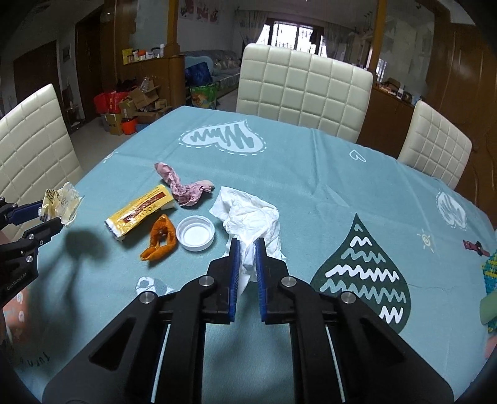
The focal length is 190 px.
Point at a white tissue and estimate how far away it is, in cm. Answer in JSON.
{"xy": [252, 218], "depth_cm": 13.5}
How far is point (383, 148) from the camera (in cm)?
151.0
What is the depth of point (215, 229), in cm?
20.7
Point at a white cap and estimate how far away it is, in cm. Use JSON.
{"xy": [195, 233], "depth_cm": 19.2}
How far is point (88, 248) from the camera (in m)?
0.164
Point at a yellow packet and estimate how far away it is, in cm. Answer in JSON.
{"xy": [140, 214], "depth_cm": 18.3}
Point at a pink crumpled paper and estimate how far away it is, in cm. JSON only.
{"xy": [183, 190], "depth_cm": 21.6}
